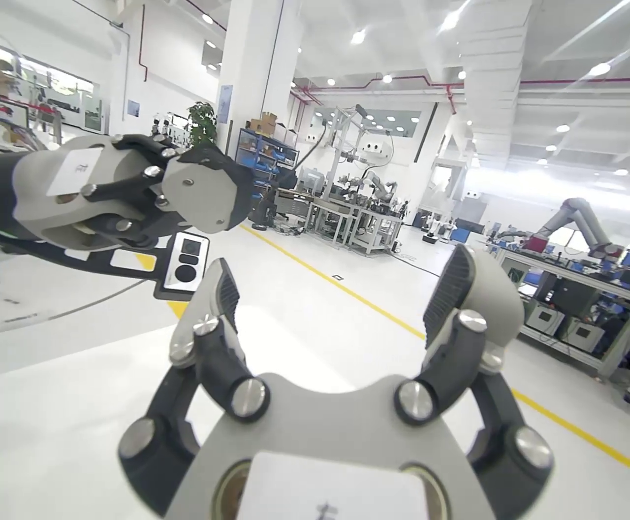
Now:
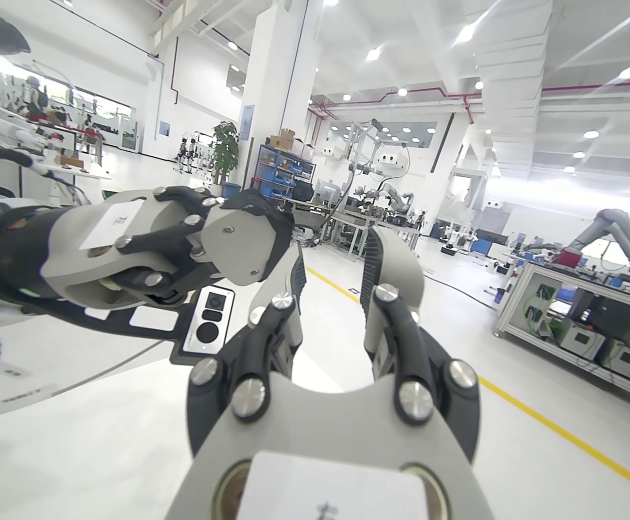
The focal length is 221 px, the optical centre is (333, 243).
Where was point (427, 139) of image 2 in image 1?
[411, 128]
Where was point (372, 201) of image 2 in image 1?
[356, 189]
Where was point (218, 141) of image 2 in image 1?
[194, 123]
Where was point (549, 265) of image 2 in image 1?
[519, 250]
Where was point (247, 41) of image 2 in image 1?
[223, 14]
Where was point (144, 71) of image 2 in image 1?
[106, 42]
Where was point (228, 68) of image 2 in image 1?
[203, 44]
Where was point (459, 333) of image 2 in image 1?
hidden
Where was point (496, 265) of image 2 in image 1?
hidden
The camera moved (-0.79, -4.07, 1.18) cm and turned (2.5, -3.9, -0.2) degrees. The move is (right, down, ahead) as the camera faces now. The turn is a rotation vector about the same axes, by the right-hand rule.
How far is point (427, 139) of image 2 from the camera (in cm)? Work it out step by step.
Match in image 1: (411, 128)
Lens distortion: small
Without the rotation = (411, 128) rotated by (-2.5, 3.9, 0.2) degrees = (427, 137)
Disparity in y = 137 − 139 = -2 px, too small to triangulate
Estimated depth ≈ 638.1 cm
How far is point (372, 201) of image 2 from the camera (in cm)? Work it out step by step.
Match in image 1: (356, 189)
Lens distortion: small
Without the rotation = (356, 189) rotated by (-2.5, 3.9, 0.2) degrees = (371, 199)
Disparity in y = 199 − 201 = -2 px, too small to triangulate
Estimated depth ≈ 403.5 cm
